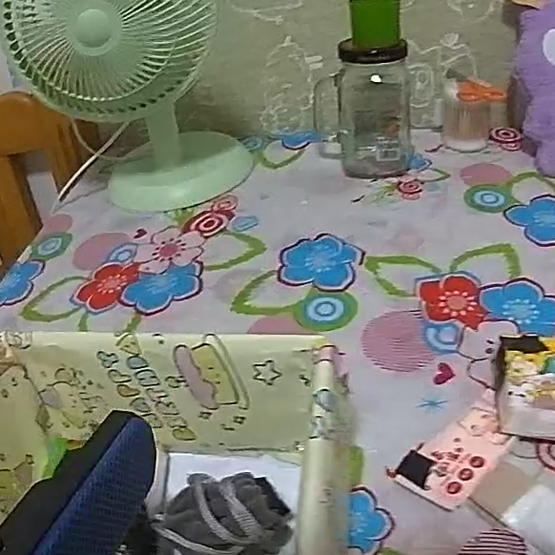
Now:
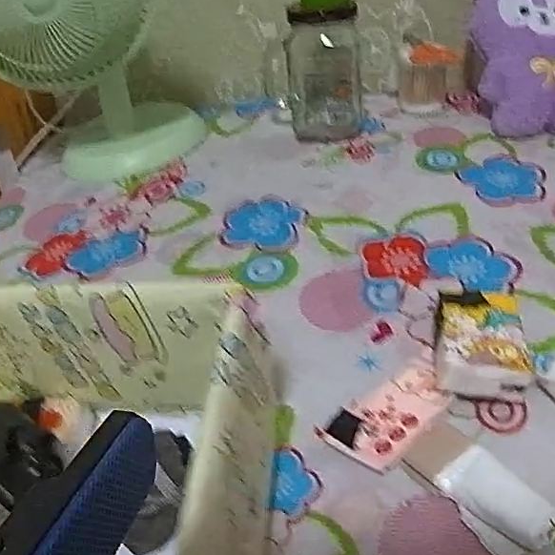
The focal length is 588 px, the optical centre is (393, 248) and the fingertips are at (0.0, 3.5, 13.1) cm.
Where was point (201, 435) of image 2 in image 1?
[303, 486]
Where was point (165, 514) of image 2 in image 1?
[250, 554]
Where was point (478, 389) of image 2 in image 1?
[539, 431]
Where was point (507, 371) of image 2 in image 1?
out of view
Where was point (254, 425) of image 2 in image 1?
[341, 473]
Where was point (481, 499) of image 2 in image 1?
[545, 536]
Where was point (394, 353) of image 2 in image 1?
[457, 395]
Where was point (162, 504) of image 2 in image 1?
[246, 545]
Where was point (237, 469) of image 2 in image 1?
[334, 517]
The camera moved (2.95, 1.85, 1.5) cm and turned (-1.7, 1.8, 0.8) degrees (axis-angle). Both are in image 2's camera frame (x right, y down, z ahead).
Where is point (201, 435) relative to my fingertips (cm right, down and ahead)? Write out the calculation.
Same point in image 1: (303, 486)
Lens distortion: too large to triangulate
Depth ≈ 19.0 cm
Right of the camera ≈ -6.7 cm
Down from the camera ≈ 6.5 cm
Offset = (right, down, depth) - fingertips = (-6.7, 6.5, 19.0) - (0.0, 3.5, 13.1) = (-6.7, 3.0, 5.9) cm
If I closed now, would that point be between the fingertips? no
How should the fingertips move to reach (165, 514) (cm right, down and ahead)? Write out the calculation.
Same point in image 1: (250, 554)
Lens distortion: too large to triangulate
Depth ≈ 23.4 cm
Right of the camera ≈ -10.4 cm
Down from the camera ≈ 12.1 cm
Offset = (right, down, depth) - fingertips = (-10.4, 12.1, 23.4) - (0.0, 3.5, 13.1) = (-10.4, 8.6, 10.3) cm
If I closed now, would that point be between the fingertips? no
